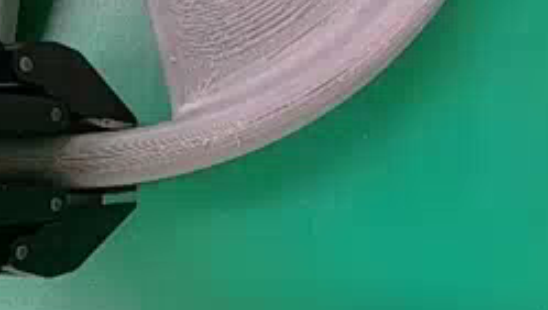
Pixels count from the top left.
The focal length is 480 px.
how far is point (141,278) from point (406,229) in real life
Report lengths in millimetres. Number only. 109
please estimate depth for point (518,38)
Report lengths in millimetres. Number only. 207
What distance is point (135,280) from the camera at, in millimetres? Number only. 190
What is the distance between the camera and point (333,174), in millimetres? Number only. 197
Looking at this photo, what's the depth of point (141,278), in millimetres? Number only. 190
is point (311,179) further away than 400 mm from cam
Yes or no? No.
Point (135,280) to point (311,179), how far, in millimetres? Number only. 79
How far from the camera would you say point (406,229) is, in millimetres? Number only. 201
